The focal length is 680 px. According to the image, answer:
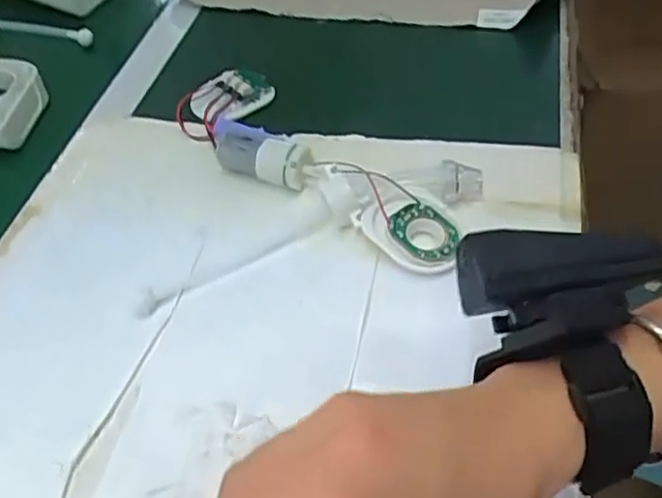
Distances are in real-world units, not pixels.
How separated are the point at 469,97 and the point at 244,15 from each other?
202 mm

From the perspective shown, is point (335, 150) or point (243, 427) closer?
point (243, 427)

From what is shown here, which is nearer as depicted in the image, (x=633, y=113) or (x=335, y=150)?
(x=335, y=150)

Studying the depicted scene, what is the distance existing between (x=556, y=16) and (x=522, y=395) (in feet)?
1.242

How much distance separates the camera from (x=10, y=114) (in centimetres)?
48.3

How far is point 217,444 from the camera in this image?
1.018 feet

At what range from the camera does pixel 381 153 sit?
0.424 metres

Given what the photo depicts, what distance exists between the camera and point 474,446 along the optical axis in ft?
0.732

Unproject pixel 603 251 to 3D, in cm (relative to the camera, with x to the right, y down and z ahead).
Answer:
(9.9, 0.1, 24.6)

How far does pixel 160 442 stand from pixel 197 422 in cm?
1.9

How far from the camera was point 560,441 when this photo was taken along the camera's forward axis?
0.226m

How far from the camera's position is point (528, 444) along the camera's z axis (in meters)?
0.226

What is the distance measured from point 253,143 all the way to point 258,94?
8.2 cm

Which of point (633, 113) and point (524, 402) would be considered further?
point (633, 113)

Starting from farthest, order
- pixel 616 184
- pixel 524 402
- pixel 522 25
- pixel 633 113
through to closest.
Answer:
pixel 616 184 → pixel 633 113 → pixel 522 25 → pixel 524 402

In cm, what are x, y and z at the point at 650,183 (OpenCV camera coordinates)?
(53.2, -10.9, 112.9)

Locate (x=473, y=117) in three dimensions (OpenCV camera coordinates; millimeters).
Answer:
(118, -108, 561)

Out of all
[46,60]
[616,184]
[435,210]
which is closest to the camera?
[435,210]

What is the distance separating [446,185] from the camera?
39.4 cm

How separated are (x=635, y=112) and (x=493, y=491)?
3.042ft

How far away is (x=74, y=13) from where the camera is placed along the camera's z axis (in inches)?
24.58

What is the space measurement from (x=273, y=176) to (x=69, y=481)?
201 millimetres

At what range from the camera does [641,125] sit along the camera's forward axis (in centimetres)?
102.8
